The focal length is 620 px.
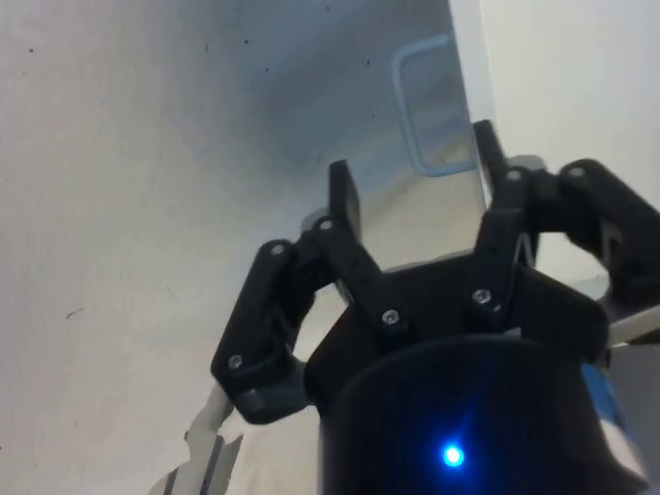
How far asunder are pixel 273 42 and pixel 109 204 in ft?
0.589

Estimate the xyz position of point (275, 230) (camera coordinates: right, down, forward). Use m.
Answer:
(-0.050, -0.025, 0.555)

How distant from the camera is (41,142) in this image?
0.459m

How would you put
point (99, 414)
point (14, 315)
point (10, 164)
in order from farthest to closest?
point (99, 414) → point (14, 315) → point (10, 164)

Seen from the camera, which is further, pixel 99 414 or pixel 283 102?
pixel 99 414

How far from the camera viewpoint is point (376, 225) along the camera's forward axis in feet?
1.921

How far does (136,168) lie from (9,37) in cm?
12.1

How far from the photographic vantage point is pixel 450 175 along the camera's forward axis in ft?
1.904

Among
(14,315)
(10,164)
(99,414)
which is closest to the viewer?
(10,164)

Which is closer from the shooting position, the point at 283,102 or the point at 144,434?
the point at 283,102

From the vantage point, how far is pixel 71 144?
466 mm

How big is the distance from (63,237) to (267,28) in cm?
22.8

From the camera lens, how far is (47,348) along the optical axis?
1.793 ft

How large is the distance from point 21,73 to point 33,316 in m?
0.202

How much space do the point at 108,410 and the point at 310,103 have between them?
1.136ft

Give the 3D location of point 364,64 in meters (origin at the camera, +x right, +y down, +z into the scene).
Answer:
(0.026, -0.155, 0.502)

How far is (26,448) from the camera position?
59.4cm

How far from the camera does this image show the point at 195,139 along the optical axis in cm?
49.2

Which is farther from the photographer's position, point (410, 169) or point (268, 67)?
point (410, 169)

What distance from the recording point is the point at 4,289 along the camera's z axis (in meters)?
0.508

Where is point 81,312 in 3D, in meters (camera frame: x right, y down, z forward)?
(-0.214, 0.047, 0.540)

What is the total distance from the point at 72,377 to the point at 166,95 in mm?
274

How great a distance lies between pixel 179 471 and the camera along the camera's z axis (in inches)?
26.23
